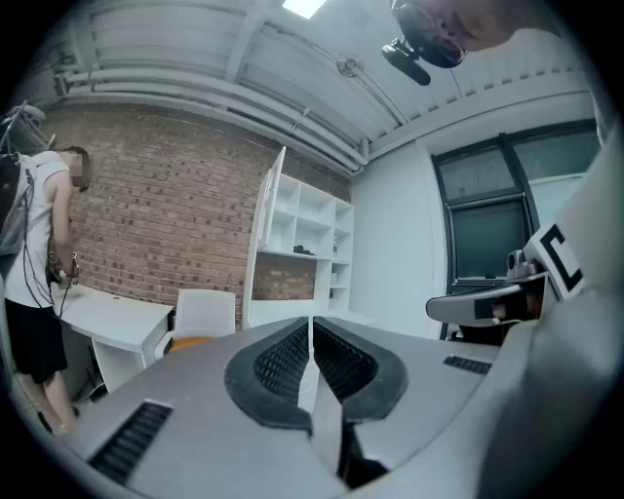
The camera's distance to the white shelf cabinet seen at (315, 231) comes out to 1.6 metres.
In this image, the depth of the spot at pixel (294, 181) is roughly 1.2 metres.
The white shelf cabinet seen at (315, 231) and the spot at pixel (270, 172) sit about 0.8 metres from each other.
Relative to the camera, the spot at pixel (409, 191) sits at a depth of 1.4 metres.
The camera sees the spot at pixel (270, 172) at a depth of 1.1 metres.
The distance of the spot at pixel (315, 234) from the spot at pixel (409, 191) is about 1.2 metres.
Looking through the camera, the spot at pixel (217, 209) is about 1.1 metres away.
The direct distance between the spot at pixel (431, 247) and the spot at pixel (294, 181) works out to 1.4 metres.
